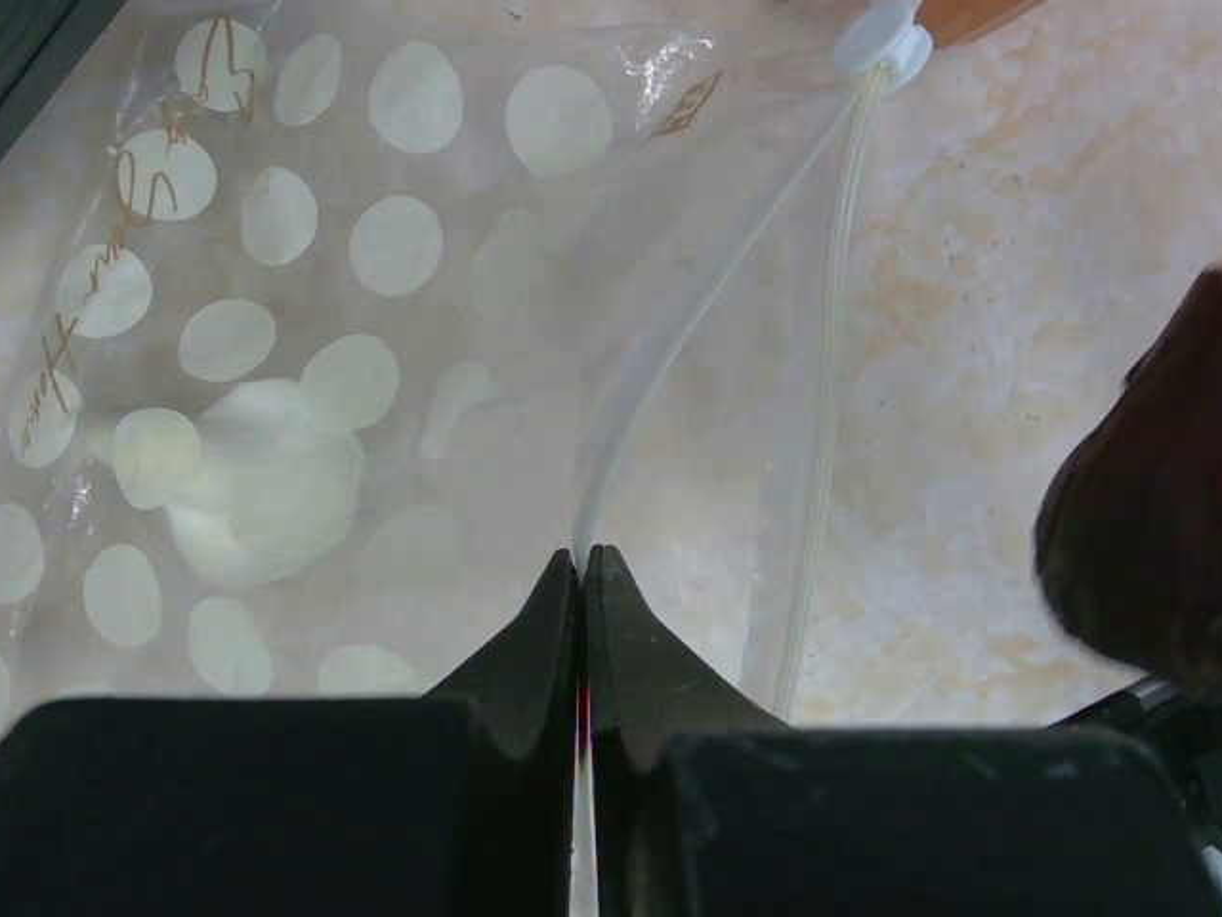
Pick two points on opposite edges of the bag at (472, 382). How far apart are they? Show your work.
Real span ≈ 30.4 cm
Edge pixels: (18, 384), (832, 381)
Span in pixels = √((832 - 18)² + (384 - 381)²) = 814 px
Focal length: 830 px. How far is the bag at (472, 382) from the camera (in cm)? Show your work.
Depth = focal length × real span / span in pixels = 830 × 30.4 / 814 = 31.0 cm
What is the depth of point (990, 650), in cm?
37.5
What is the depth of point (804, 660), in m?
0.35
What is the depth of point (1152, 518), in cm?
11.3
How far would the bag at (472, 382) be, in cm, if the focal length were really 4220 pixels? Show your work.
Depth = focal length × real span / span in pixels = 4220 × 30.4 / 814 = 157.6 cm
